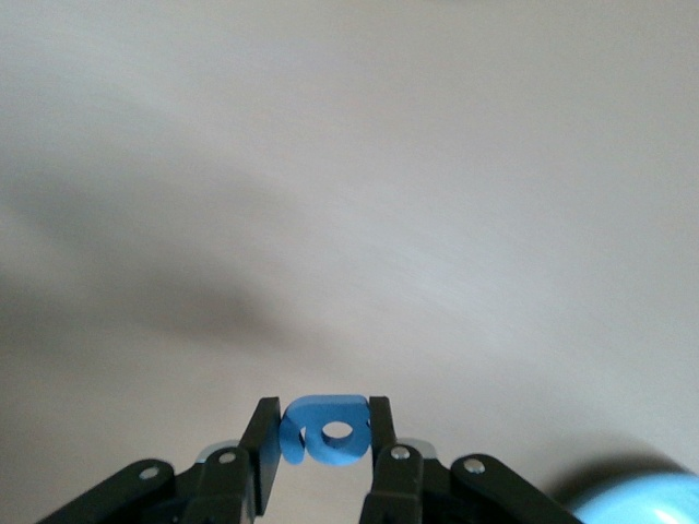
lens-to-point at (565,259) distance - 26.9 cm
lens-to-point at (117,56) distance - 22.0 cm
lens-to-point at (320,266) distance - 24.7 cm
lens-to-point at (346,231) distance - 24.7 cm
lens-to-point at (144,465) distance - 10.9 cm
lens-to-point at (667,370) distance - 28.9 cm
